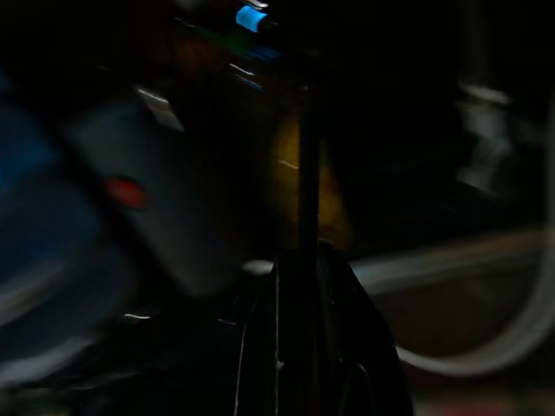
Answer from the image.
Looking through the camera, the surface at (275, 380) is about 2.5 in away.
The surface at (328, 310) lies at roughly 2.9 in from the camera.
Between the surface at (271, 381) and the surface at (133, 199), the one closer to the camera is the surface at (271, 381).
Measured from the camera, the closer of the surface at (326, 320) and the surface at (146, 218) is the surface at (326, 320).
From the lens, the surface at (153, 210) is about 14.7 in away.
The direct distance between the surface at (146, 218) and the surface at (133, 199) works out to 1.0 in.
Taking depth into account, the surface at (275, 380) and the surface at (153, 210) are 13.4 in apart.
